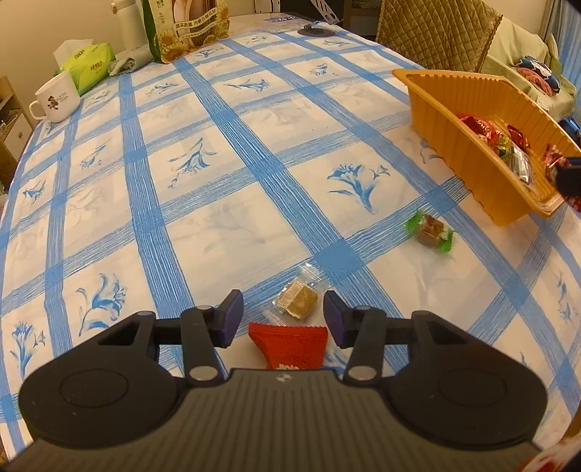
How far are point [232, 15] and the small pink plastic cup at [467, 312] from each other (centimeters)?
I can't see the small pink plastic cup here.
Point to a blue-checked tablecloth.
[254, 163]
